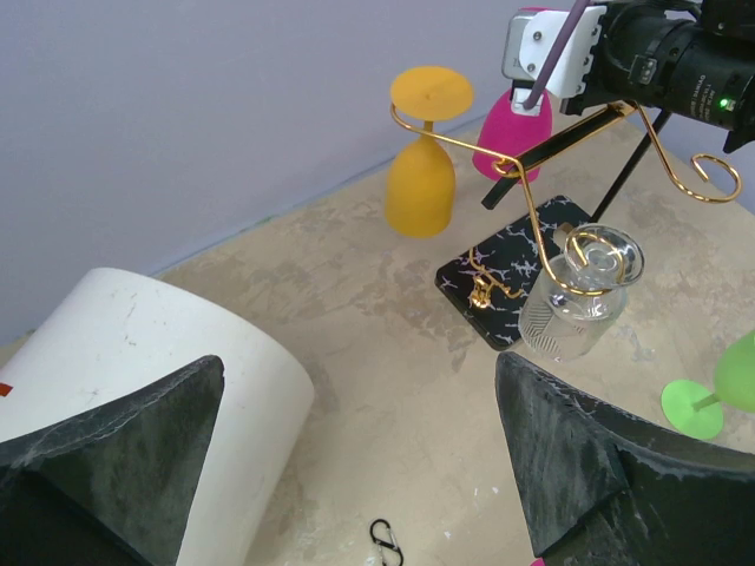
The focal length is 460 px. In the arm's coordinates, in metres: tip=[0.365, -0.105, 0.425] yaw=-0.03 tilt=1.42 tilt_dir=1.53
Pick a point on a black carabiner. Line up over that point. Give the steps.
Black carabiner: at (392, 545)
Where the gripper would land: (365, 521)
Offset right in the image ≈ 0.028 m
Offset up in the image ≈ -0.022 m
Image right, in the arm's axes = (cos(yaw), sin(yaw)) = (cos(-0.03), sin(-0.03)) = (1.000, -0.030)
Image up, in the arm's axes = (-sin(yaw), cos(yaw)) = (0.030, 1.000)
Move = offset right × image right + offset up × image up = 0.028 × (1.000, -0.030) + (-0.022) × (0.030, 1.000) = (0.027, -0.023) m
Goal = tip + move = (0.365, -0.105) + (0.027, -0.023) = (0.392, -0.128) m
Length of the move = √(0.027² + (-0.023)²) = 0.035 m
Lined up before moving (within 0.02 m)? 0.035 ≥ 0.02, so no
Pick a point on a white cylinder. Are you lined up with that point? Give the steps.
White cylinder: at (124, 329)
Where the gripper would land: (365, 521)
Offset right in the image ≈ -0.168 m
Offset up in the image ≈ 0.091 m
Image right, in the arm's axes = (cos(yaw), sin(yaw)) = (cos(-0.03), sin(-0.03)) = (1.000, -0.030)
Image up, in the arm's axes = (-sin(yaw), cos(yaw)) = (0.030, 1.000)
Move = offset right × image right + offset up × image up = -0.168 × (1.000, -0.030) + 0.091 × (0.030, 1.000) = (-0.165, 0.096) m
Goal = tip + move = (0.365, -0.105) + (-0.165, 0.096) = (0.200, -0.009) m
Length of the move = √((-0.165)² + 0.096²) = 0.191 m
Lined up (within 0.02 m)? 0.191 ≥ 0.02, so no
